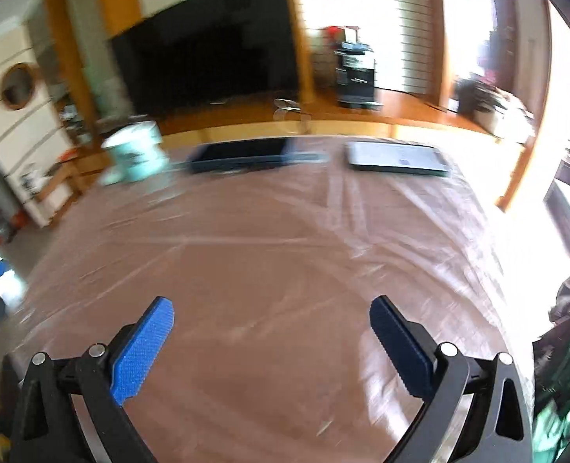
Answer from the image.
The grey tablet seen at (396,157) lies at a distance from the surface at (381,272) of about 7 in.
From where the picture was taken, the surface at (287,262) is about 9 in away.
Seen from the camera, the grey tablet seen at (396,157) lies at a depth of 12 in.
Of the two, the mug seen at (136,156) and the surface at (363,344), the one nearest the camera is the surface at (363,344).
Depth comparison of the surface at (361,377) and the surface at (381,272): the farther is the surface at (381,272).
Out of the surface at (368,112) and the surface at (278,143), the one further from the camera is the surface at (368,112).
